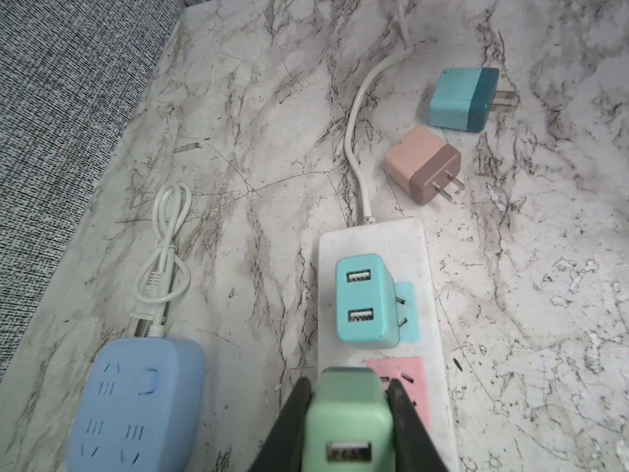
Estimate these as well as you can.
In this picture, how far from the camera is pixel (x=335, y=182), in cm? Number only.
24.0
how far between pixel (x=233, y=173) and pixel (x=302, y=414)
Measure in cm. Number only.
25.5
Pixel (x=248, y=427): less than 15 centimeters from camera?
nope
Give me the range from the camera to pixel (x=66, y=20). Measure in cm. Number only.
40.0
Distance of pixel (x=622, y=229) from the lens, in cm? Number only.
14.7
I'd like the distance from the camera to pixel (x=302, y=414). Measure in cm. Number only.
7.7
